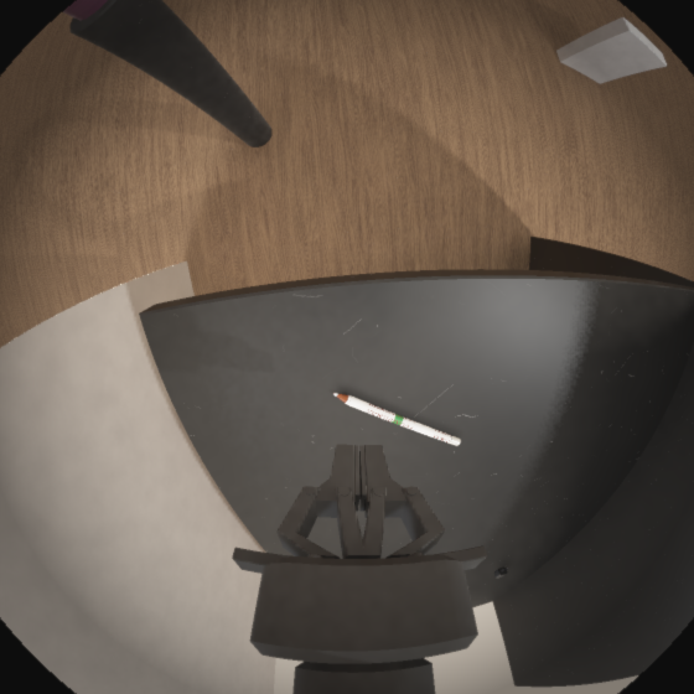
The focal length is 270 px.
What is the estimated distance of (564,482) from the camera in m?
0.32

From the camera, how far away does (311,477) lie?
26.3 cm

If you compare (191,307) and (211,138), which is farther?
(211,138)

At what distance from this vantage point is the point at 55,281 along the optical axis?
0.75m

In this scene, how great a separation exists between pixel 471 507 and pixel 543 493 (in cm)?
14.9

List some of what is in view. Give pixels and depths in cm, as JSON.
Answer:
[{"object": "pen", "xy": [397, 419], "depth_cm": 22.1}]

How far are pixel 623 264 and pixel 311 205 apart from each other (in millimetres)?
872

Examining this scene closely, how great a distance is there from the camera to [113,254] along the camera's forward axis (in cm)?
74.2

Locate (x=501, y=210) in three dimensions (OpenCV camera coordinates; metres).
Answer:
(0.515, -0.457, 0.734)

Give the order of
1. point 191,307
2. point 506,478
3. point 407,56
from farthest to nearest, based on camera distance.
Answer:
1. point 407,56
2. point 506,478
3. point 191,307

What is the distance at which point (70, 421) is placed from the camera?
0.30 meters

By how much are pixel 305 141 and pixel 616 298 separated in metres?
0.83

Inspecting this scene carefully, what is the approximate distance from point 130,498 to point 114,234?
0.91 meters

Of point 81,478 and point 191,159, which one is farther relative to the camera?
point 191,159

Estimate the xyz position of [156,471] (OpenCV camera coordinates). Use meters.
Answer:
(-0.490, 0.321, 0.534)

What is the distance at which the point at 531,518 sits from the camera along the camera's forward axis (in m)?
0.36

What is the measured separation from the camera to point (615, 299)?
184 mm

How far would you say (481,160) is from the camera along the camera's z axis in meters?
0.66
